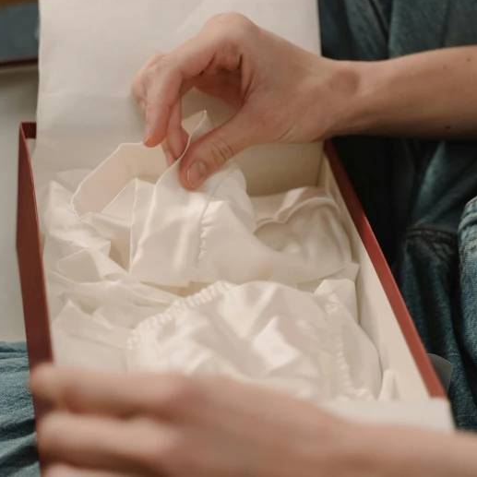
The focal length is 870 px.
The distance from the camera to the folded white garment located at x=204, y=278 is 557 millimetres.
